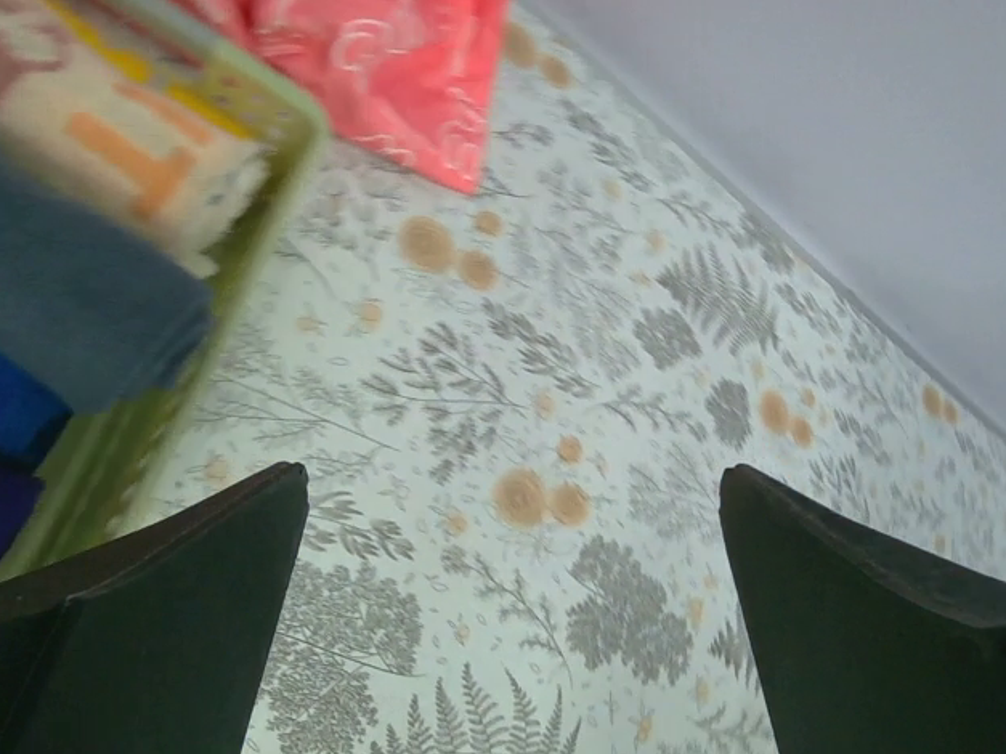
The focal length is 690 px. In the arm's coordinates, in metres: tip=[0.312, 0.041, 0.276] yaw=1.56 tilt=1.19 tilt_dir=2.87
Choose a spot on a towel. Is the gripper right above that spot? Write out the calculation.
Towel: pixel (64, 292)
Where the gripper would land: (247, 524)
Offset right in the picture: about -0.093 m
Offset up in the picture: about 0.077 m
Picture right, in the arm's axes = (cos(yaw), sin(yaw)) = (cos(1.56), sin(1.56)) = (0.011, 1.000)
Picture up, in the arm's axes = (-sin(yaw), cos(yaw)) = (-1.000, 0.011)
Move = offset right * picture right + offset up * picture up = -0.093 * (0.011, 1.000) + 0.077 * (-1.000, 0.011) = (-0.078, -0.092) m
Target = tip + move = (0.312, 0.041) + (-0.078, -0.092) = (0.234, -0.051) m
Distance to move = sqrt((-0.078)^2 + (-0.092)^2) = 0.121 m
Lined up (within 0.02 m)? 0.121 >= 0.02, so no
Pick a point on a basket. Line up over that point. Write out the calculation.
Basket: pixel (98, 470)
Where the gripper would land: (247, 524)
Offset right in the picture: about -0.072 m
Offset up in the picture: about 0.022 m
Picture right, in the arm's axes = (cos(yaw), sin(yaw)) = (cos(1.56), sin(1.56)) = (0.011, 1.000)
Picture up, in the arm's axes = (-sin(yaw), cos(yaw)) = (-1.000, 0.011)
Move = offset right * picture right + offset up * picture up = -0.072 * (0.011, 1.000) + 0.022 * (-1.000, 0.011) = (-0.023, -0.072) m
Target = tip + move = (0.312, 0.041) + (-0.023, -0.072) = (0.289, -0.031) m
Distance to move = sqrt((-0.023)^2 + (-0.072)^2) = 0.076 m
Lined up before the move (within 0.02 m)? 0.076 >= 0.02, so no
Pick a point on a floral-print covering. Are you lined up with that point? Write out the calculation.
Floral-print covering: pixel (519, 353)
Where the gripper would land: (247, 524)
Offset right in the picture: about 0.173 m
Offset up in the picture: about 0.124 m
Picture right, in the arm's axes = (cos(yaw), sin(yaw)) = (cos(1.56), sin(1.56)) = (0.011, 1.000)
Picture up, in the arm's axes = (-sin(yaw), cos(yaw)) = (-1.000, 0.011)
Move = offset right * picture right + offset up * picture up = 0.173 * (0.011, 1.000) + 0.124 * (-1.000, 0.011) = (-0.122, 0.174) m
Target = tip + move = (0.312, 0.041) + (-0.122, 0.174) = (0.190, 0.215) m
Distance to move = sqrt((-0.122)^2 + 0.174^2) = 0.213 m
Lined up (within 0.02 m)? 0.213 >= 0.02, so no
